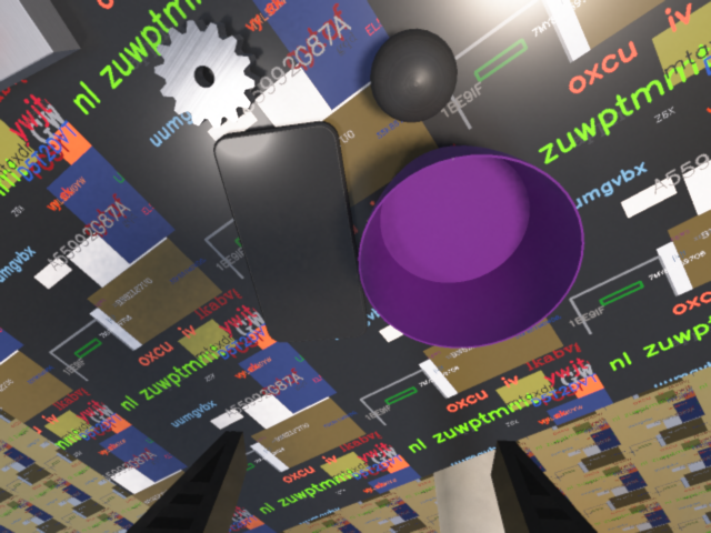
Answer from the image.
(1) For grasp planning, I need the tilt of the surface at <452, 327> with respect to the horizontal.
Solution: 81°.
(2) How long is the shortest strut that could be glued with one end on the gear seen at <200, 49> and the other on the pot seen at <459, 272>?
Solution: 3.4 inches.
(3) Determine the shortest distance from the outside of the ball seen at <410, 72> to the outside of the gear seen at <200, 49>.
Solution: 2.4 inches.
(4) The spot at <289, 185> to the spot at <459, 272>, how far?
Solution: 4.8 inches.
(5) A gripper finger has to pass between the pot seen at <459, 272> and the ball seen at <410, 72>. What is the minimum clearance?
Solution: 0.7 inches.
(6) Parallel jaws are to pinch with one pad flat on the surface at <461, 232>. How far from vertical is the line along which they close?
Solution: 0°.
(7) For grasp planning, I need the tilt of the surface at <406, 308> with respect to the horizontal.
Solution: 79°.
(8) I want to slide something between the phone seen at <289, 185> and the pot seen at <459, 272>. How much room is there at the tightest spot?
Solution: 0.6 inches.
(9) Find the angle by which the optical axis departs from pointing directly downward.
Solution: 30°.
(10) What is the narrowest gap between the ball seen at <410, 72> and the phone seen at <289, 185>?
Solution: 1.2 inches.
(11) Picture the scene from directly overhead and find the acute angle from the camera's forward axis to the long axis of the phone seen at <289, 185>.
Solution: 13°.
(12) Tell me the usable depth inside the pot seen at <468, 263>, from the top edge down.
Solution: 2.1 inches.
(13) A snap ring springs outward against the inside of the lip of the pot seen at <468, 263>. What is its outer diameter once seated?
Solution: 4.3 inches.
